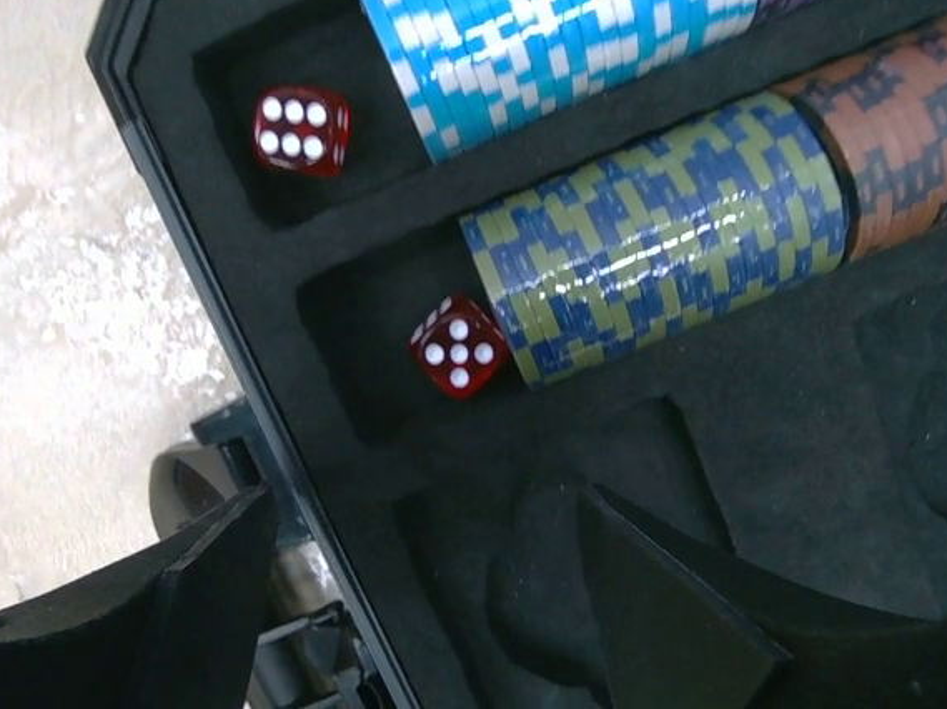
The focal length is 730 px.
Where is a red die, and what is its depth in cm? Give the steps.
Position in the image: (303, 114)
Edges: (256, 119), (347, 137)
Span in pixels = sqrt((347 - 256)^2 + (137 - 119)^2) = 93 px
Actual span ≈ 1.9 cm
Depth = focal length * actual span / span in pixels = 730 * 1.9 / 93 = 14.9 cm
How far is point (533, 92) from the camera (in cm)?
13.6
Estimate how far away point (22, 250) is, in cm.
20.4
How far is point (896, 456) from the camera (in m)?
0.163
